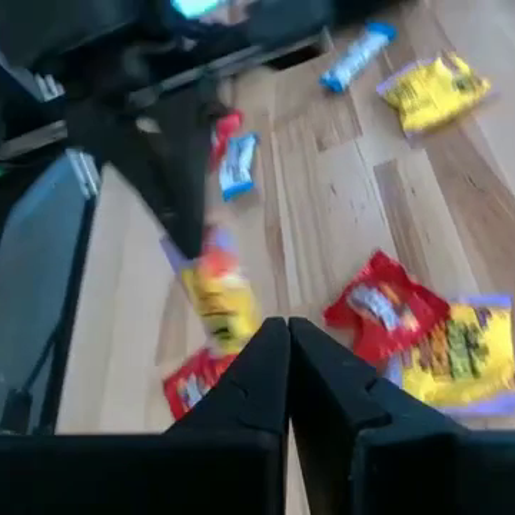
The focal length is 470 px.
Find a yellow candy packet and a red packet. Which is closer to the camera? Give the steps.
Yellow candy packet: pixel (437, 87), depth ≈ 39.2 cm
Red packet: pixel (386, 306), depth ≈ 30.4 cm
Comparison: 30.4 < 39.2
Closer to the camera: red packet
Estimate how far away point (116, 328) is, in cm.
43.6
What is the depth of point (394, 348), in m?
0.290
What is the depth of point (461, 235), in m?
0.330
